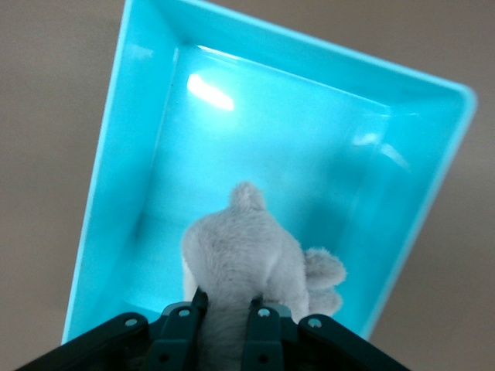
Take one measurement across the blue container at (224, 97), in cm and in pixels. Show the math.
Physical span: about 24.5 cm
Edge pixels: (95, 163), (420, 226)
Span in pixels = sqrt((420 - 95)^2 + (226 - 163)^2) = 331 px
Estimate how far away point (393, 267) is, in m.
0.232
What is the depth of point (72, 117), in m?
0.308
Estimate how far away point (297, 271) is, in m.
0.160
